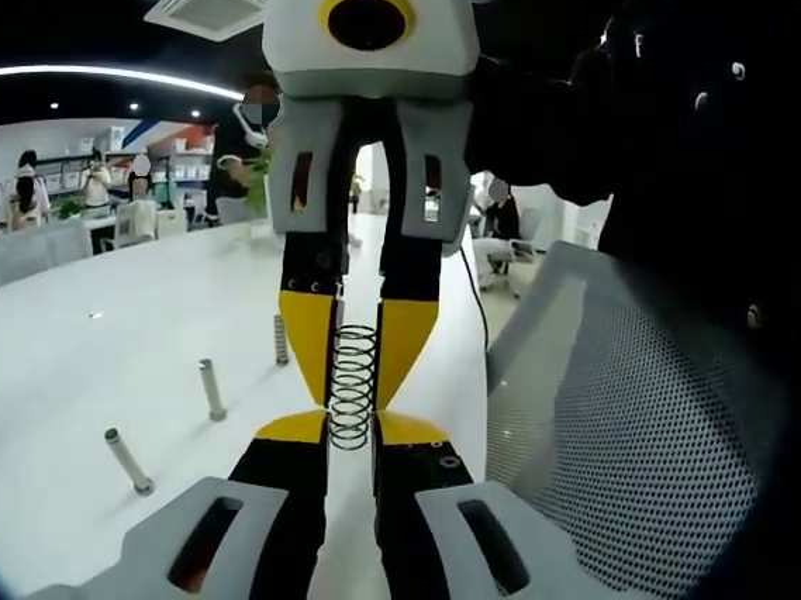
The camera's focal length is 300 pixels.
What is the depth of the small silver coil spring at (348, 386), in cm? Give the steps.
Actual size: about 1.7 cm
Edges: (331, 386), (373, 388)
Size in the image = sqrt((373 - 331)^2 + (388 - 386)^2) = 42 px
Distance = focal length * actual size / size in the image = 300 * 1.7 / 42 = 12.1 cm
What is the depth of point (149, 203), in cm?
226.0
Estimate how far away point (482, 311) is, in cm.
47.9
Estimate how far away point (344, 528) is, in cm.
13.4
